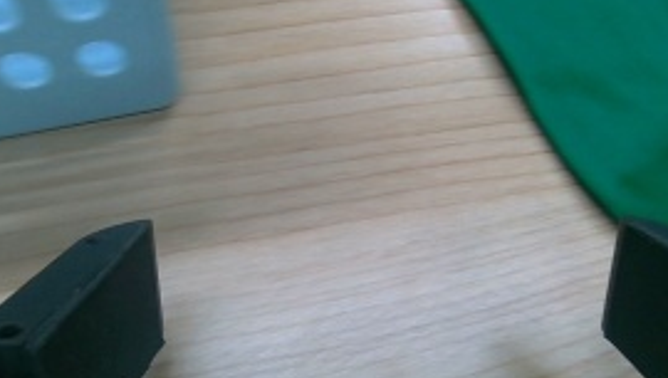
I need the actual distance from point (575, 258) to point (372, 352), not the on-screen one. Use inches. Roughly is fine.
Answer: 2in.
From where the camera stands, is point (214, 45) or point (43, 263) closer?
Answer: Point (43, 263).
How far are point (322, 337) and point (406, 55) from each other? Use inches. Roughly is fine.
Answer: 3in.
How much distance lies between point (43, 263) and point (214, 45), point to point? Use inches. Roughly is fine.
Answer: 3in.
